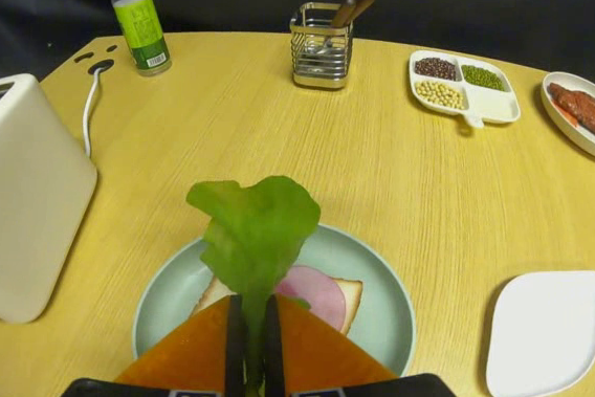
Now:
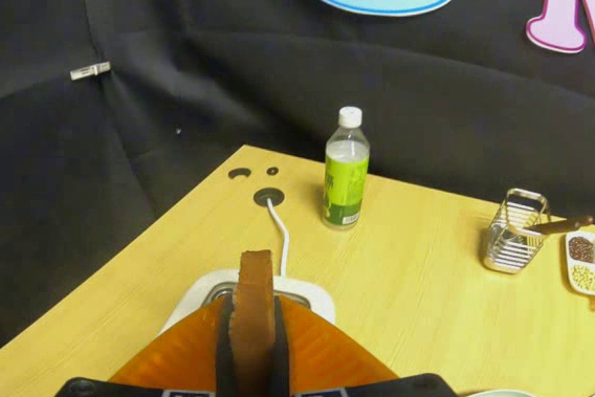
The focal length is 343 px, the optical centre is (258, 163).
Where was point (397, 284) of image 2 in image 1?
[192, 109]
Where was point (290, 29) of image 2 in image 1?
out of view
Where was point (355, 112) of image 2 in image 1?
out of view
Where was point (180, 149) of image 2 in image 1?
[53, 62]
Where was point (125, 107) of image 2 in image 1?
[0, 35]
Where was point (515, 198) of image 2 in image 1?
[314, 12]
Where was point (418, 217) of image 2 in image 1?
[234, 58]
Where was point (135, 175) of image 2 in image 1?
hidden
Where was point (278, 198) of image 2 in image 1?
[108, 66]
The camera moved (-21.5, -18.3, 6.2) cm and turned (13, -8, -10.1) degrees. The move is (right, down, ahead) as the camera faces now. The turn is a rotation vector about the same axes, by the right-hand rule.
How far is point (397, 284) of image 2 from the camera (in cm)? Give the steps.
Same point in image 1: (192, 109)
Lens distortion: too large to triangulate
Estimated depth ≈ 43.0 cm
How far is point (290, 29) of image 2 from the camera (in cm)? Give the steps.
Same point in image 1: out of view, so can't triangulate
Estimated depth ≈ 60.7 cm
